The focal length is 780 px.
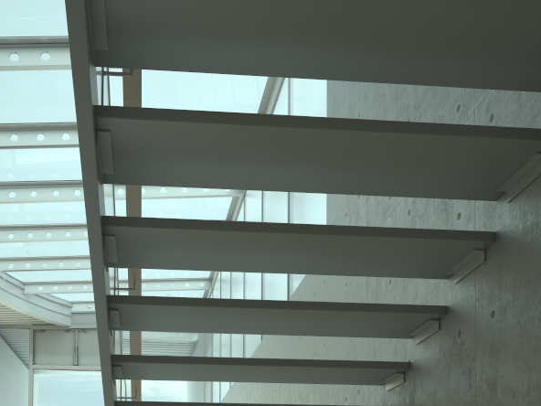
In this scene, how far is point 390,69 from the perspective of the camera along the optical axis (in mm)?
2741

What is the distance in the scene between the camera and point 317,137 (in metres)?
2.77

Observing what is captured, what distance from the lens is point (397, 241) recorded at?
3.21m

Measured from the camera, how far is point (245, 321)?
3686 millimetres

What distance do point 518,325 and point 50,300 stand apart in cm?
1518

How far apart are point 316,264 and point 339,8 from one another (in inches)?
48.6

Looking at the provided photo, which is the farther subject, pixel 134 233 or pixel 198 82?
pixel 198 82

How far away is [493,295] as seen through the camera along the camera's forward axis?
317 cm

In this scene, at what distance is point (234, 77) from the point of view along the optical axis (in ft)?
30.5

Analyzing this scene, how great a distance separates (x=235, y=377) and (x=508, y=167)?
5.98 feet

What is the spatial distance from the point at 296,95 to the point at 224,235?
514cm

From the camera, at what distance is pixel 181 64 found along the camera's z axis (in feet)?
8.78

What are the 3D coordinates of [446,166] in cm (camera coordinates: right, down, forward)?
(61, -11, 299)

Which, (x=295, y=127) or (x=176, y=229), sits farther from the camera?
(x=176, y=229)

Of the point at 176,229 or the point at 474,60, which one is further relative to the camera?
the point at 176,229

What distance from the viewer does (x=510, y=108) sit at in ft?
10.8

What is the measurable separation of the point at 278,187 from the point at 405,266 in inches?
28.7

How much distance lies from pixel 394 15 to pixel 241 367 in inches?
76.7

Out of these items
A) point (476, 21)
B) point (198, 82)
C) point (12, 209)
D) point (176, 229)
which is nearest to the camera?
point (476, 21)

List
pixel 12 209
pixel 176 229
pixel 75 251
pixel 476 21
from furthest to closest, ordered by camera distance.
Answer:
pixel 75 251
pixel 12 209
pixel 176 229
pixel 476 21

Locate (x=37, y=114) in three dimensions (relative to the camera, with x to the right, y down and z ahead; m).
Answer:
(-2.65, -0.96, 9.57)

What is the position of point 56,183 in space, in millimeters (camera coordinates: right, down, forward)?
(-2968, -282, 11382)

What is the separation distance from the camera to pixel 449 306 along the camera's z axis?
3.60 metres
